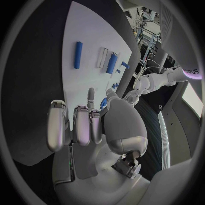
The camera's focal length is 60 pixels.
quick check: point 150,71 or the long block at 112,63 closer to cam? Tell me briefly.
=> The long block at 112,63, by the look of it.
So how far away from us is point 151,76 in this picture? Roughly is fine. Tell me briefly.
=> It's roughly 31 cm from the lens.
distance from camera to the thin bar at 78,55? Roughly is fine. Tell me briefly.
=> The camera is 11 cm from the thin bar at 78,55.
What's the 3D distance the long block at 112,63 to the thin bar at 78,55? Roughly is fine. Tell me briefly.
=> Roughly 12 cm in a straight line.
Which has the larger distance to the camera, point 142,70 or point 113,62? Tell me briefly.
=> Point 142,70.
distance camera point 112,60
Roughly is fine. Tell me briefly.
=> That's 18 cm.
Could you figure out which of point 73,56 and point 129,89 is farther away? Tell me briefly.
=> Point 129,89 is deeper.
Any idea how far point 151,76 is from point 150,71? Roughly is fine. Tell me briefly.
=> The distance is about 202 cm.
